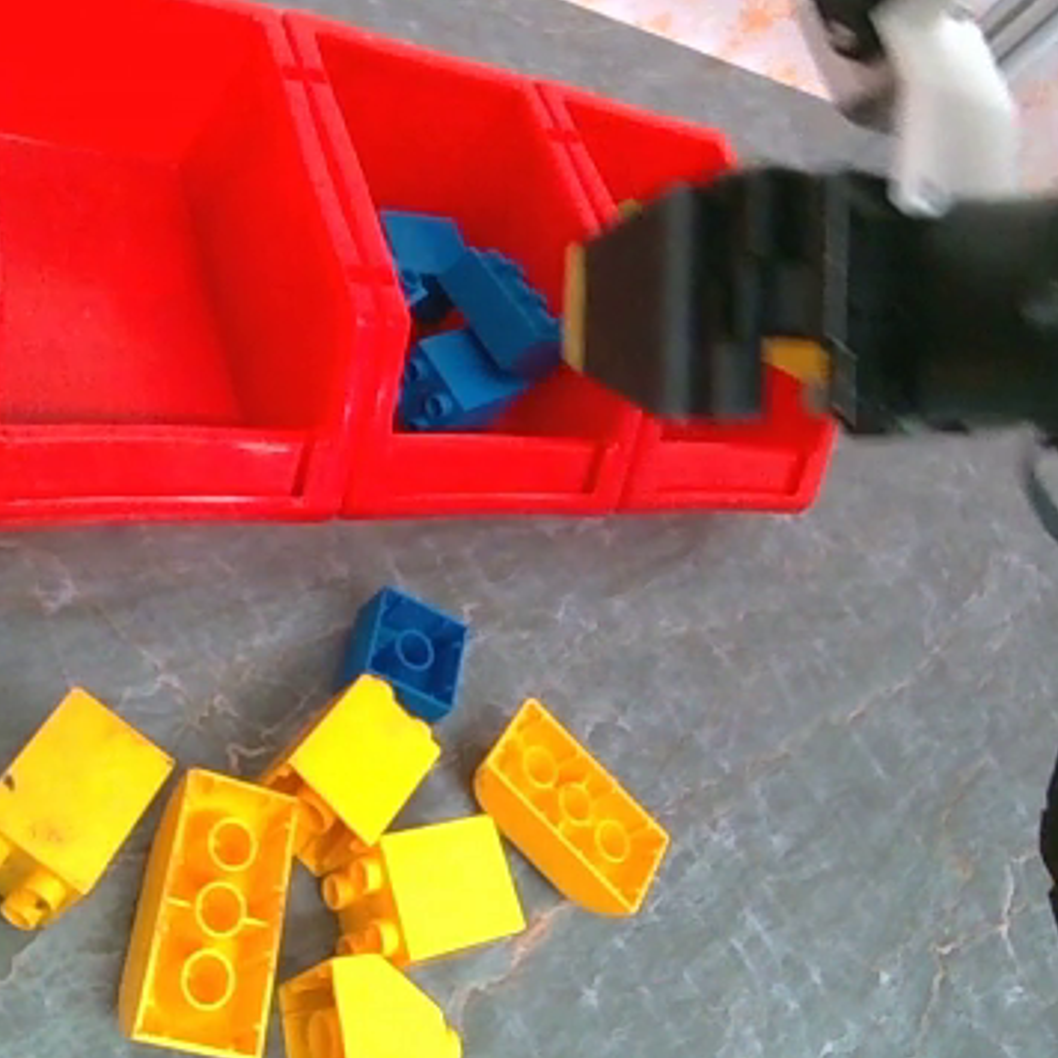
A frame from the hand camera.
Question: Figure out the length of the orange plastic lego brick at (566, 812). In millimeters, please. Tell me briefly.
Answer: Somewhere around 64 millimetres.

Question: Can the hand, opened 20 millimetres, get around the orange plastic lego brick at (566, 812)?
Answer: nope

Question: i need the depth for the blue brick at (408, 640)
In millimeters, please. Tell me briefly.
Answer: About 366 millimetres from the camera.

